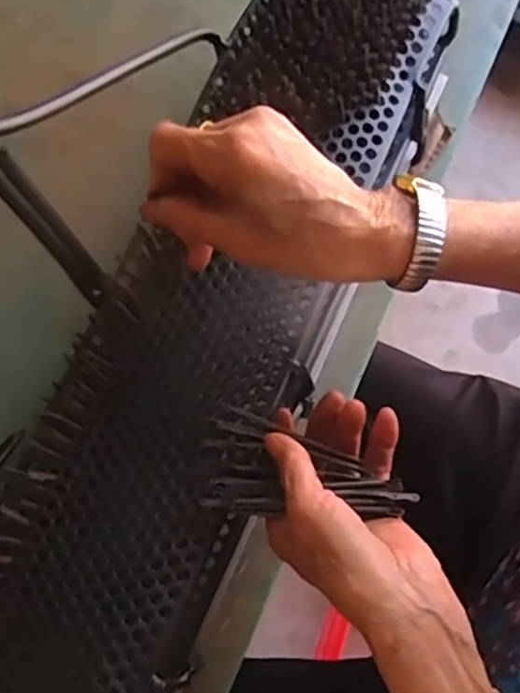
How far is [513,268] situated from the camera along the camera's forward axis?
1.209 ft

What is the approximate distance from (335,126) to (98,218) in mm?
222

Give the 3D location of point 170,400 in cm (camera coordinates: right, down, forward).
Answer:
(-5.7, 3.7, 42.1)

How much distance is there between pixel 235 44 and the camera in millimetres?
516

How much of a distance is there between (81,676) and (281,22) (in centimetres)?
45.6

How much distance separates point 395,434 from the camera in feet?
1.249

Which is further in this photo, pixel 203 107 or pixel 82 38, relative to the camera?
pixel 82 38

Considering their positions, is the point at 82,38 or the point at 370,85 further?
the point at 82,38

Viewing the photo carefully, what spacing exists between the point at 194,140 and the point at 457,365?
96.7cm

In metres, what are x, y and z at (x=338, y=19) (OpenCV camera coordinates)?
(0.054, -0.221, 0.501)

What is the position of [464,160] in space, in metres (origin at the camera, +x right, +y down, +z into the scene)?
(0.404, -0.353, 1.383)

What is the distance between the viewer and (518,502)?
0.537 m

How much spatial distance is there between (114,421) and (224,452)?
0.252 ft

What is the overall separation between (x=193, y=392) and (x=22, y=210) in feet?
0.467

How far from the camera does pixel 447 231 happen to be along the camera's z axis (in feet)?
1.173

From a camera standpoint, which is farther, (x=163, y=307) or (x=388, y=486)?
(x=163, y=307)

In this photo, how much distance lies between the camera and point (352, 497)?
369 mm

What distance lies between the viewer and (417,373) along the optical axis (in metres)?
0.606

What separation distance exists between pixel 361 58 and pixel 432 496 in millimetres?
342

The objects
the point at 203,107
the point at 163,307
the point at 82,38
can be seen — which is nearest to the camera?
the point at 163,307

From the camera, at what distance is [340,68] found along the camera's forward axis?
0.486 m

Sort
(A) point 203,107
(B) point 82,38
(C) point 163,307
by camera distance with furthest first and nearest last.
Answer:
1. (B) point 82,38
2. (A) point 203,107
3. (C) point 163,307

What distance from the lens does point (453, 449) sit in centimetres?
56.3
